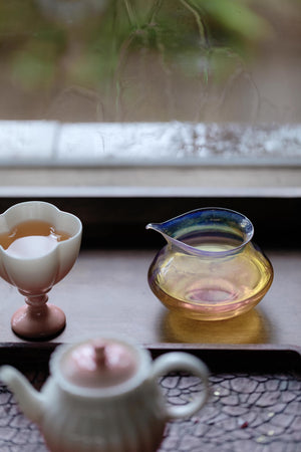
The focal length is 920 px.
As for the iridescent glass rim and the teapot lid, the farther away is the iridescent glass rim.
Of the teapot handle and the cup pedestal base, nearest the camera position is the teapot handle.
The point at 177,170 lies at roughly 1.00 meters from the camera.
